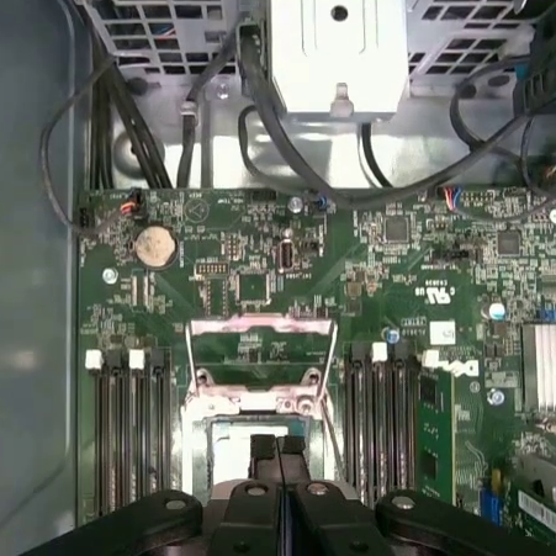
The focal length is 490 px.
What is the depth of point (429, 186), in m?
0.243
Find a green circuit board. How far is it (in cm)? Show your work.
Location: (416, 271)
Endpoints: (358, 488), (365, 212)
Apparent span = sqrt((365 - 358)^2 + (488 - 212)^2) = 276 px
Real span ≈ 13.8 cm
Distance from the camera = focal length * real span / apparent span = 490 * 13.8 / 276 = 24.5 cm
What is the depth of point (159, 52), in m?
0.235
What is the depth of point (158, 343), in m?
0.246
